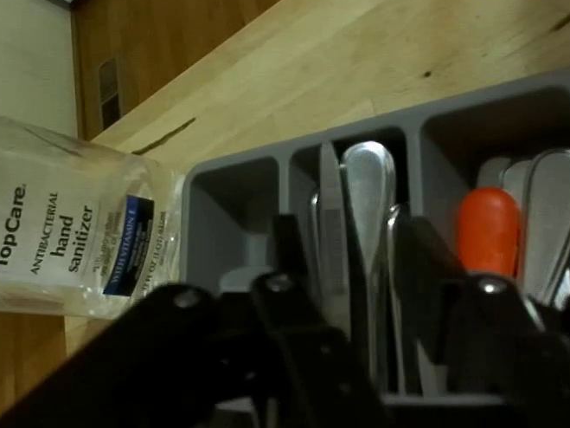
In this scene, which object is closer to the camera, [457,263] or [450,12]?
[457,263]

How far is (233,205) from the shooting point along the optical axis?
0.347 metres

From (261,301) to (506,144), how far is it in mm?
174

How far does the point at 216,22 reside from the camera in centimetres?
179.7

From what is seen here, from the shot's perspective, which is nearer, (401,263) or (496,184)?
(401,263)

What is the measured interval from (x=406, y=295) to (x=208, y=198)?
189 mm

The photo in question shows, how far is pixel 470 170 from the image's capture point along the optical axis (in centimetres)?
27.6

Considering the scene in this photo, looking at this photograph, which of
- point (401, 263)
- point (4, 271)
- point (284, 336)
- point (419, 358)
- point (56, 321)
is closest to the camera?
point (284, 336)

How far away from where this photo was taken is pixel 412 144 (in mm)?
255

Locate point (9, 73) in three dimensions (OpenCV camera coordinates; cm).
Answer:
(-90.4, -46.2, 200.0)

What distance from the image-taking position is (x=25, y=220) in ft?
0.958

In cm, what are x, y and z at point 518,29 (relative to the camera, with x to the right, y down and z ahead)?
(10.1, -8.0, 28.4)

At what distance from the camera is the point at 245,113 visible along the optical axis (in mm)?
377

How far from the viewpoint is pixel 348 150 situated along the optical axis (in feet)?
0.909

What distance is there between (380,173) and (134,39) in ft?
6.345

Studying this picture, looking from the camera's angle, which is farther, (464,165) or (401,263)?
(464,165)

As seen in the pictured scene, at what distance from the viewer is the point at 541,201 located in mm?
250

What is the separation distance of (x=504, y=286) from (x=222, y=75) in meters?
0.294

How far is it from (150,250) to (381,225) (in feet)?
0.479

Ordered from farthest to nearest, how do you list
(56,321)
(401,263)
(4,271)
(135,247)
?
(56,321), (135,247), (4,271), (401,263)

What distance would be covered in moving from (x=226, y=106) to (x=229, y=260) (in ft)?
0.337

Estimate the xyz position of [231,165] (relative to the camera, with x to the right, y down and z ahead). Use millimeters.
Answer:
(-27, -25, 316)

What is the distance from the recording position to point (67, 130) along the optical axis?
2.117 m
